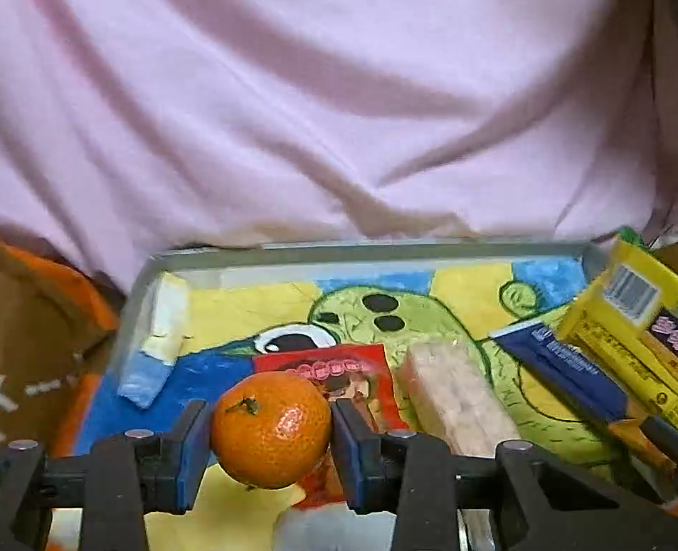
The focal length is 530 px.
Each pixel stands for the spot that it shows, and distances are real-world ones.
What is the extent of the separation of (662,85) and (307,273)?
41.1cm

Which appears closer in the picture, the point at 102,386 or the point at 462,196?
the point at 102,386

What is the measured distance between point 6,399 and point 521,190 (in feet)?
1.23

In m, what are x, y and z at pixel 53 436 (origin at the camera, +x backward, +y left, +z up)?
(-0.215, 0.132, -0.076)

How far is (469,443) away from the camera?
218mm

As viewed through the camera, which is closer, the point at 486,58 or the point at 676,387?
the point at 676,387

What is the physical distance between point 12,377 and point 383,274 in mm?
263

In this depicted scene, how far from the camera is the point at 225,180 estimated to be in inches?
13.52

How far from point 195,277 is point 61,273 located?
9.8 centimetres

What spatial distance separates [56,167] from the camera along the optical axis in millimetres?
306

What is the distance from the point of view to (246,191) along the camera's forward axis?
0.35 metres

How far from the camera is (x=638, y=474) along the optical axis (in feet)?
0.73

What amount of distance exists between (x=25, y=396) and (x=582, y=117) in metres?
0.47

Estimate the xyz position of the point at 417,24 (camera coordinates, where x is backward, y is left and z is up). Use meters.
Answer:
(-0.367, -0.063, 0.188)

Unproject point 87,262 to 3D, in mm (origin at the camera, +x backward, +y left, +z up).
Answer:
(-325, 166, 9)

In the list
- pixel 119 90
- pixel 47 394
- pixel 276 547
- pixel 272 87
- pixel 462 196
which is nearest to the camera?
pixel 276 547

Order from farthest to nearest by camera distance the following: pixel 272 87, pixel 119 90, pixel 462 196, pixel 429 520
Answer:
pixel 462 196 > pixel 272 87 > pixel 119 90 > pixel 429 520

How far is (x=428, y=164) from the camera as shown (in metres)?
0.38

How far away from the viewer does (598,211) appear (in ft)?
1.35

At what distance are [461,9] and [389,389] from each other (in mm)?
296

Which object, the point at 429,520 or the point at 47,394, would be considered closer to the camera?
the point at 429,520

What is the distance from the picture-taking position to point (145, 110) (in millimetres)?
321

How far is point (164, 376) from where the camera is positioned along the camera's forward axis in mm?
280
